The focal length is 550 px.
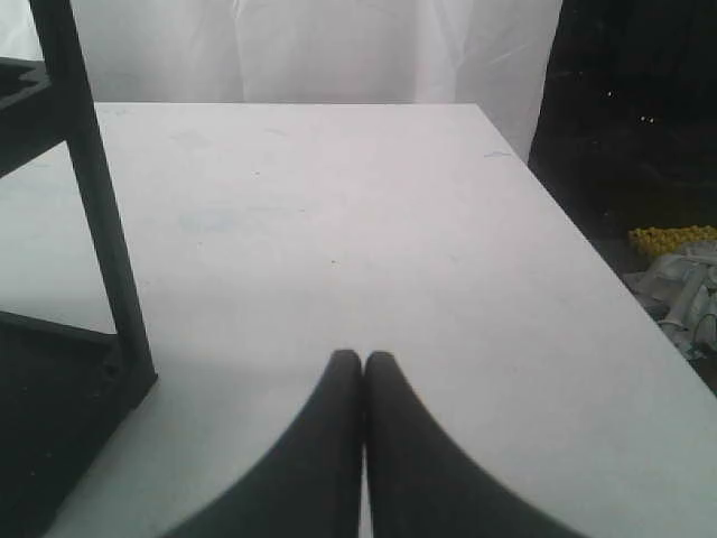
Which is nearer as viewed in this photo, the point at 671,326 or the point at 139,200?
the point at 139,200

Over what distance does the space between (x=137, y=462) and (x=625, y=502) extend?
24.4 centimetres

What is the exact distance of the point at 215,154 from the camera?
1.935ft

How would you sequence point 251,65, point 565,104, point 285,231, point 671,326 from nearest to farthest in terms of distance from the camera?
point 285,231 < point 251,65 < point 671,326 < point 565,104

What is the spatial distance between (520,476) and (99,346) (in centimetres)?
24.6

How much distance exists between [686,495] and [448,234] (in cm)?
25.0

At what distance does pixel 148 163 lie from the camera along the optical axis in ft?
1.860

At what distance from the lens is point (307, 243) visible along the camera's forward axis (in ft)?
1.485

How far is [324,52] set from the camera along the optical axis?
74.3 cm

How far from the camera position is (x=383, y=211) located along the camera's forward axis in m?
0.501

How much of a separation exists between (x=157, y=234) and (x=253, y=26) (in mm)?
384

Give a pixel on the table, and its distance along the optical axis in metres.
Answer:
[392, 224], 0.483 metres

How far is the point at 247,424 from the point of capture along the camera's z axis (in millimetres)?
303

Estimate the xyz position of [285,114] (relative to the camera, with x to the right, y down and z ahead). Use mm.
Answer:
(-90, -165, 691)

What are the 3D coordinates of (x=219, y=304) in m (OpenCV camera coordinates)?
(-0.096, 0.040, 0.385)

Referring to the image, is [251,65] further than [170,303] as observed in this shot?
Yes

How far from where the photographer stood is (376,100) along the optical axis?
784mm

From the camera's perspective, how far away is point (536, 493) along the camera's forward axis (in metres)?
0.277
